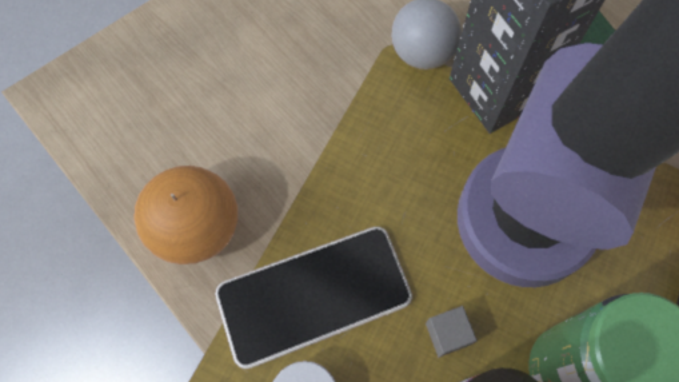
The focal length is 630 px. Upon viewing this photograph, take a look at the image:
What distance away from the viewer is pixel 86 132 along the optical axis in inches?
23.80

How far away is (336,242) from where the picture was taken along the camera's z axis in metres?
0.553

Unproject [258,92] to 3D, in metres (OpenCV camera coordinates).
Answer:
(-0.078, -0.095, 0.616)

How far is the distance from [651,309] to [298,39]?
41.3cm

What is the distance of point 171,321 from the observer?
1.258m

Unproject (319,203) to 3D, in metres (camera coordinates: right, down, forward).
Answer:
(-0.018, 0.011, 0.574)

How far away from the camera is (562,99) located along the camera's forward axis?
0.369 meters

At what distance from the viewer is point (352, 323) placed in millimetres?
529

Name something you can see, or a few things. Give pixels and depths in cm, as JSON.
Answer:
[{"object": "jar", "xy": [623, 357], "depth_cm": 37.4}, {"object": "ball", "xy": [426, 32], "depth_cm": 56.4}]

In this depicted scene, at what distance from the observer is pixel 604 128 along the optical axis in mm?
327

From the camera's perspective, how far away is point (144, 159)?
0.594 meters

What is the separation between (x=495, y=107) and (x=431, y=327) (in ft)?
0.657

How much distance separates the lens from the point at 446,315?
0.508 meters
